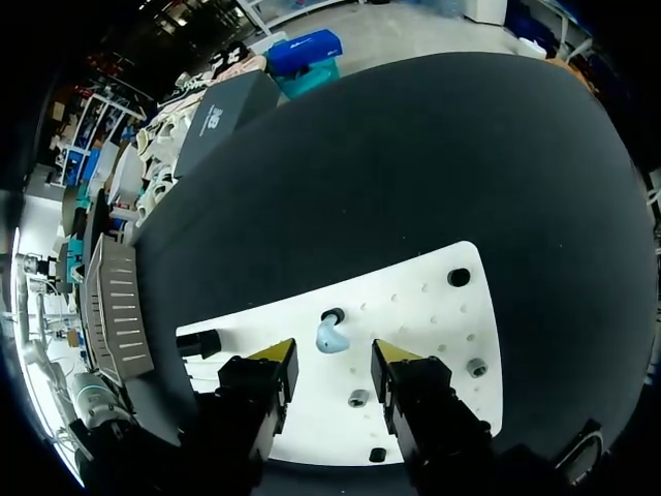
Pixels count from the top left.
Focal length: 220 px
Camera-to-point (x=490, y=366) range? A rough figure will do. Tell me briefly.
The z-distance from the camera to point (x=490, y=366) is 104 mm.

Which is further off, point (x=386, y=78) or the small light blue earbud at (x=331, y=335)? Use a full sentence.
Between the small light blue earbud at (x=331, y=335) and point (x=386, y=78), the one that lies farther from the camera is point (x=386, y=78).

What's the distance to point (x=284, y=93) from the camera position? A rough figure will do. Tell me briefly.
The camera sees point (x=284, y=93) at a depth of 761 mm.

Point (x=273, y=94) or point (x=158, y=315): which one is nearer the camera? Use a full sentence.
Weighing point (x=273, y=94) against point (x=158, y=315) for camera distance, the nearer is point (x=158, y=315).

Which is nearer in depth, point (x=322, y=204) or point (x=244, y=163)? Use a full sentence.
Of point (x=322, y=204) and point (x=244, y=163), the lower depth value goes to point (x=322, y=204).

